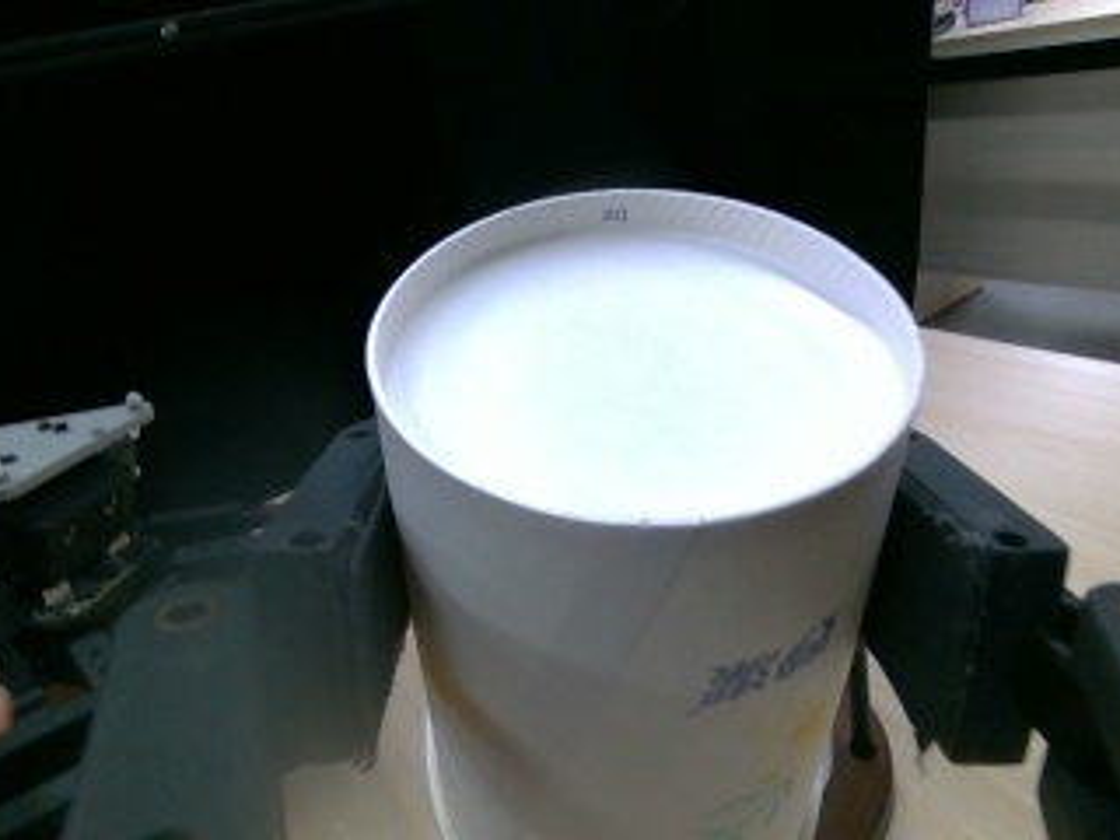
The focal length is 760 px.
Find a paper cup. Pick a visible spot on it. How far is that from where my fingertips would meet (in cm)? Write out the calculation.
Where the fingertips would meet: pixel (619, 463), depth: about 11.2 cm
Paper cup: pixel (645, 351), depth: about 8.1 cm
Ahead = object depth - fingertip depth = 8.1 - 11.2 = -3.1 cm
Right of the fingertips: about 0.0 cm
Down from the fingertips: about -1.4 cm
Total distance = sqrt(ahead^2 + right^2 + down^2) = sqrt((-3.1)^2 + 0.0^2 + (-1.4)^2) = 3.4 cm
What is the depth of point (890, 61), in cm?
119.8
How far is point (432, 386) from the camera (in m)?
0.078
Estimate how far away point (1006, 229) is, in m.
1.512
